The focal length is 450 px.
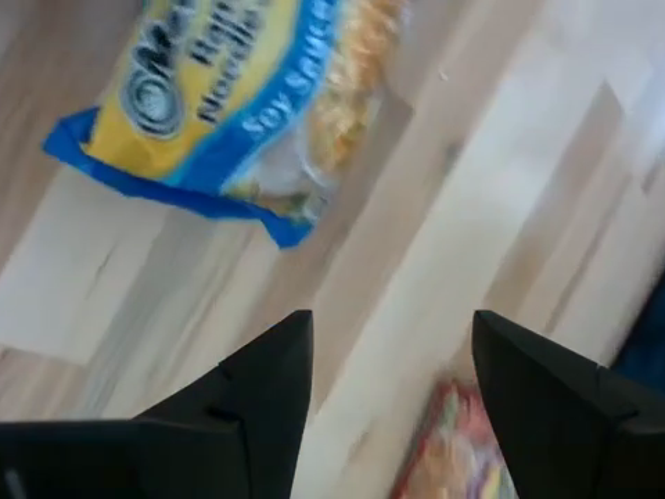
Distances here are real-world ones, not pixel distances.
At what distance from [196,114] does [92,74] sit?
57 mm

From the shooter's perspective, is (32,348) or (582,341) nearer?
(32,348)

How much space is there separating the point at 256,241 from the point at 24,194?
9.5cm

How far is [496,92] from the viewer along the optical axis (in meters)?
0.264

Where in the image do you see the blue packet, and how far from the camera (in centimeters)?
(244,103), 15.7 centimeters

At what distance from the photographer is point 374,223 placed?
250mm

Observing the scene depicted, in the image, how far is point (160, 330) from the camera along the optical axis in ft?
0.693

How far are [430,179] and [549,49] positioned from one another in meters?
0.116

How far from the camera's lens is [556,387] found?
0.068 metres

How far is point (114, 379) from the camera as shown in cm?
20.8

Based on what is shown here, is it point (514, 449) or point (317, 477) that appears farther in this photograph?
point (317, 477)

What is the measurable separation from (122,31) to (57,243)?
3.45 inches

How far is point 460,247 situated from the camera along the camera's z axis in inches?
11.16

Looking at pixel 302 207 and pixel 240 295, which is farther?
pixel 240 295

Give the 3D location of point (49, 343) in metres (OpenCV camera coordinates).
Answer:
(-0.119, 0.039, 0.192)

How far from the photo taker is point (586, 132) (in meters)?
0.308

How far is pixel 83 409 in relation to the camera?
20.5 cm

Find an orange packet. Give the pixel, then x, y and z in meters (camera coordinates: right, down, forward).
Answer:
(460,444), at (0.092, 0.140, 0.315)

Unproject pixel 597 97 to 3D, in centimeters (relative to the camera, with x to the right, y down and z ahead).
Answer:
(18.6, -10.6, 30.4)
